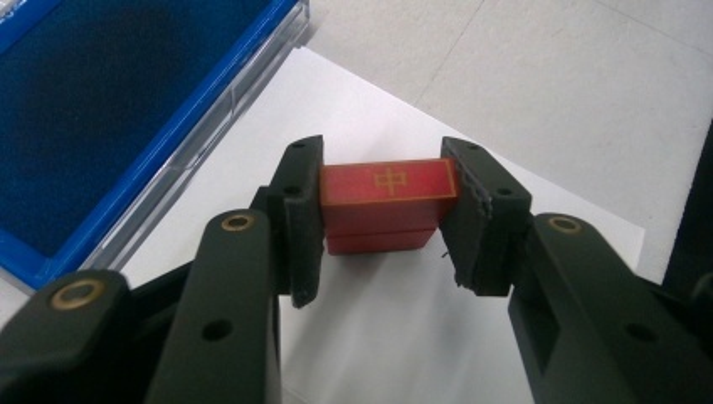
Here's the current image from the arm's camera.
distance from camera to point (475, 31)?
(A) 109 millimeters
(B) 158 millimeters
(B) 158 millimeters
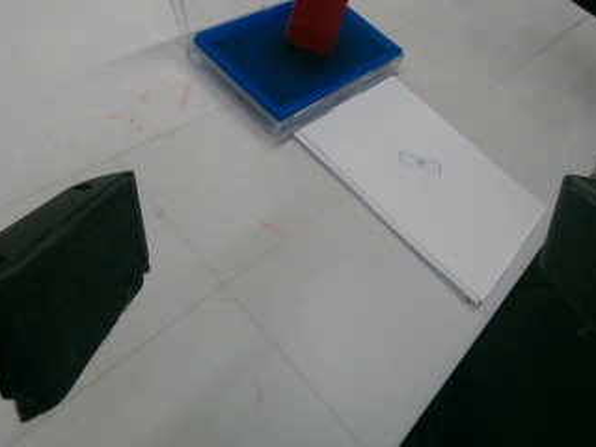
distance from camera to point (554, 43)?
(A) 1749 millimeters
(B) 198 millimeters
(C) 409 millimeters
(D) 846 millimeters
(C) 409 millimeters
